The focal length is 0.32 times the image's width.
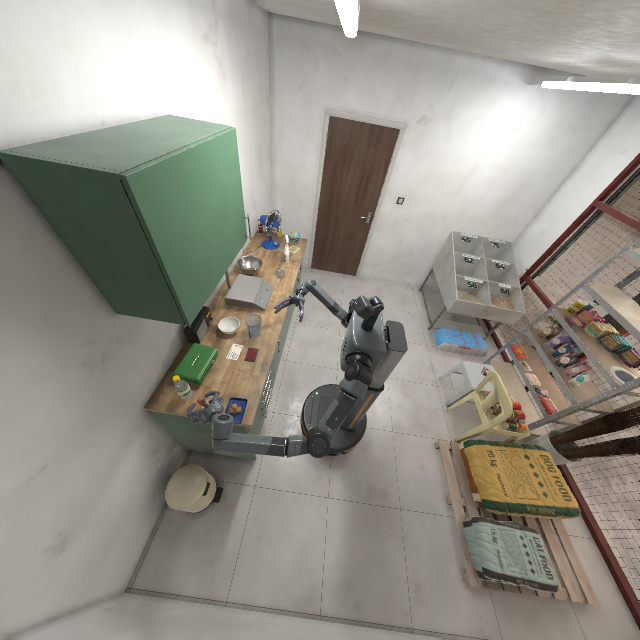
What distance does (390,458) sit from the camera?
6.999 ft

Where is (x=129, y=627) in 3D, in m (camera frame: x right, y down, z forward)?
(-0.840, 1.356, 1.019)

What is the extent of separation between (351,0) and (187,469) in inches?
92.84

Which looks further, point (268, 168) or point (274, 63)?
point (268, 168)

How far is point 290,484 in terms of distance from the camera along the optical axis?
1.903 metres

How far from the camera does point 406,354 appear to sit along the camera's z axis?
2.978 metres

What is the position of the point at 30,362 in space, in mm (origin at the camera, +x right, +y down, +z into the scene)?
(-930, 137, 742)

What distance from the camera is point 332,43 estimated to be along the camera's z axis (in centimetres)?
214.3

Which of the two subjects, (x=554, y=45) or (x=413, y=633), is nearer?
(x=554, y=45)

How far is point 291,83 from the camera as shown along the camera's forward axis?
2.363 m

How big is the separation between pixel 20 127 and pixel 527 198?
418.3 centimetres

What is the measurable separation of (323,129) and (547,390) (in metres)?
3.634

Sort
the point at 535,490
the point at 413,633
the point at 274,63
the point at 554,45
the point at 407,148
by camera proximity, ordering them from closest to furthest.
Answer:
the point at 554,45 < the point at 413,633 < the point at 535,490 < the point at 274,63 < the point at 407,148

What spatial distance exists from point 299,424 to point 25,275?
203.3cm

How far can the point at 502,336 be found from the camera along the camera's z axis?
3455mm

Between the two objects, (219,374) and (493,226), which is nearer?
(219,374)

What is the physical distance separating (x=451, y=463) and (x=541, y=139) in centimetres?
344.9

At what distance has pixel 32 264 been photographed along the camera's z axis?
2.311 ft

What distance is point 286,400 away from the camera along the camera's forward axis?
7.772 ft

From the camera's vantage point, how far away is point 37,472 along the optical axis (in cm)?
81.9

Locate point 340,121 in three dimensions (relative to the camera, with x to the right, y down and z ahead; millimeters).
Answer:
(225, -2177, 2533)

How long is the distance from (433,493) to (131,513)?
87.24 inches

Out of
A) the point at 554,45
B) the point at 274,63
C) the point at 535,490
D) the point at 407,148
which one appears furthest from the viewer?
the point at 407,148
